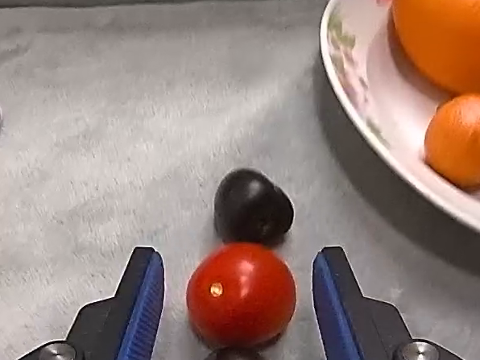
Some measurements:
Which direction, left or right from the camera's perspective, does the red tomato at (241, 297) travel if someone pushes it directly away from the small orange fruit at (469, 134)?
left
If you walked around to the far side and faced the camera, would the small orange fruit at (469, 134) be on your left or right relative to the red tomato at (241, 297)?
left
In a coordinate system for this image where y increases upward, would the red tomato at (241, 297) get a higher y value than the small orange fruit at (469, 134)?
no
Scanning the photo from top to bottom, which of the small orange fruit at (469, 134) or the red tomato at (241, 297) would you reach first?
the small orange fruit
